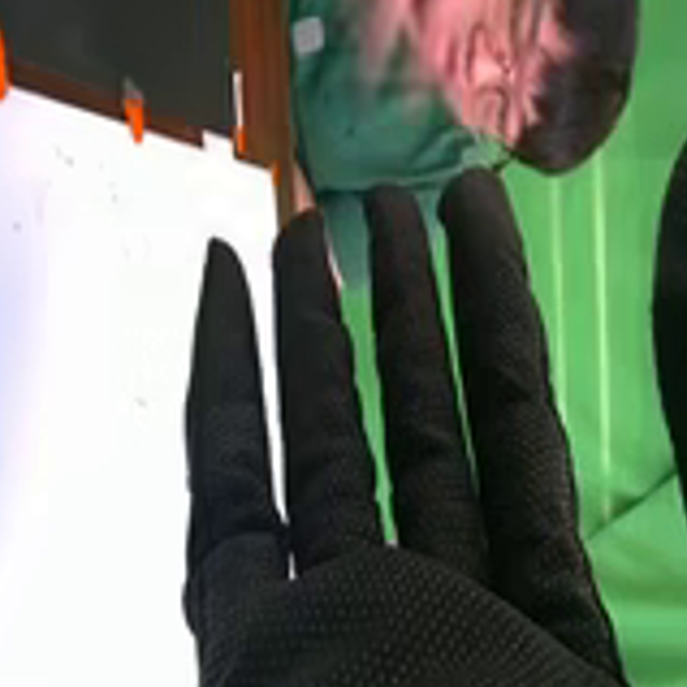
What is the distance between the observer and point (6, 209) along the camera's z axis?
0.205 meters

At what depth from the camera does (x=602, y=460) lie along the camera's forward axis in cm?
133.9

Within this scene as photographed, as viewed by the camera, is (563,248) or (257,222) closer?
(257,222)

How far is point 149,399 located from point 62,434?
5.8 centimetres

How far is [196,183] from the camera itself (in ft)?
1.098

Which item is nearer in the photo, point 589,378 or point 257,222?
point 257,222

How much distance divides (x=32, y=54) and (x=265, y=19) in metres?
0.268

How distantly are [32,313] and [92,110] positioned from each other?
0.223 ft

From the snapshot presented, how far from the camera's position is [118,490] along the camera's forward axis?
0.255m

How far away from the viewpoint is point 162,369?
29.1cm

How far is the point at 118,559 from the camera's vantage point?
253mm

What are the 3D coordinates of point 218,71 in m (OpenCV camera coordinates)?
(-0.091, -0.113, 0.368)

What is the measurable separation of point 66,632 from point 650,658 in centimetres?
158.4

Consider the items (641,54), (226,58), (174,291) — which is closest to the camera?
(174,291)

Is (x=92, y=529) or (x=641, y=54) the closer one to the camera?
(x=92, y=529)

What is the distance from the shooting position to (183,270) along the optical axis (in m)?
0.317

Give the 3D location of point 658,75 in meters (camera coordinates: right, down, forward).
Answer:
(0.846, -0.406, 1.213)

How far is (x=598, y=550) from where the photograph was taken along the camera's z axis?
54.21 inches

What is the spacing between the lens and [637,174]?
1.250 meters

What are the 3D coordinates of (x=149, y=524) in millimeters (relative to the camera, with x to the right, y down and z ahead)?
(-103, 54, 274)

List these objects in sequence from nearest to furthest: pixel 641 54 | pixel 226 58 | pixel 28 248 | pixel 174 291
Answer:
pixel 28 248
pixel 174 291
pixel 226 58
pixel 641 54

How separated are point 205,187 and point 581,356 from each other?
4.112 feet

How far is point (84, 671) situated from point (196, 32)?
0.231 metres
